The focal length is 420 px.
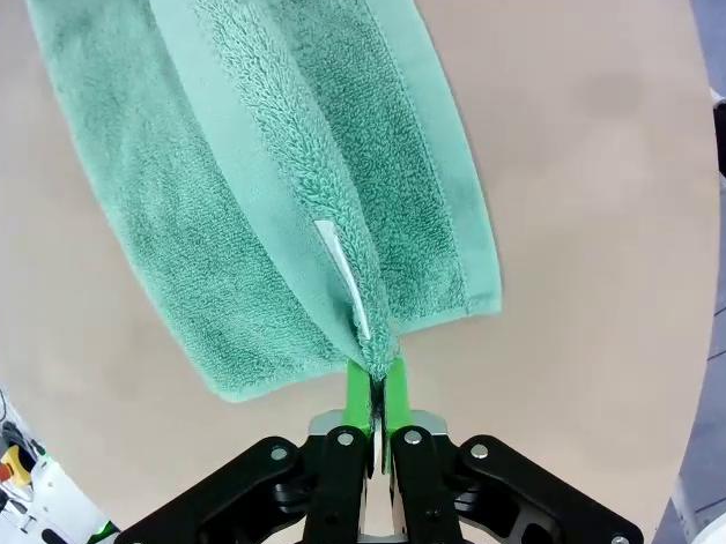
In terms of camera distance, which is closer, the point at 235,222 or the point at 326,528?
the point at 326,528

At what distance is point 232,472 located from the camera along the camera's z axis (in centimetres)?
8.7

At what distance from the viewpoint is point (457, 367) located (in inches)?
8.22

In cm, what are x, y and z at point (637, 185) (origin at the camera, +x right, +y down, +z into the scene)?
(12.3, -3.9, 15.7)

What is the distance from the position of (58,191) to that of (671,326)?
0.354m

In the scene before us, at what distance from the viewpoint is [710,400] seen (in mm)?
1233

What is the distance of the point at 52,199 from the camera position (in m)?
0.199

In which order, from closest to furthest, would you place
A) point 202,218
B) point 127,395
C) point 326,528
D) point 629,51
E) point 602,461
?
1. point 326,528
2. point 629,51
3. point 202,218
4. point 602,461
5. point 127,395

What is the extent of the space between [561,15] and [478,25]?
1.42 inches

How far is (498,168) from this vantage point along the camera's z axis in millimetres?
165

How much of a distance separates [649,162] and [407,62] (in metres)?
0.115

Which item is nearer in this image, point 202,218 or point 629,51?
point 629,51

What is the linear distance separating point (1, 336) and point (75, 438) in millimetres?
117

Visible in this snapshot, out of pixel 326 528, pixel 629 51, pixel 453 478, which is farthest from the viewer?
pixel 629 51

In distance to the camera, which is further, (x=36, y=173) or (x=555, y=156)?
(x=36, y=173)

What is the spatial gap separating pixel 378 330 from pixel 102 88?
17.9 centimetres

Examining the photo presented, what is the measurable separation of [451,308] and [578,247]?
67mm

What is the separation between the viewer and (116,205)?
0.632 ft

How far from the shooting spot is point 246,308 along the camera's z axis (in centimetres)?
20.7

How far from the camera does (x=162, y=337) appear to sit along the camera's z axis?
0.228 meters

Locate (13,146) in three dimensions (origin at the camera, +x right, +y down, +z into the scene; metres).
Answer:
(-0.219, -0.080, 0.187)

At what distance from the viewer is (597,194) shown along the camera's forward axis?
0.533 feet

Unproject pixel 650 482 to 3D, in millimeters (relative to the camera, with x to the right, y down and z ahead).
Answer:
(221, 161, 238)
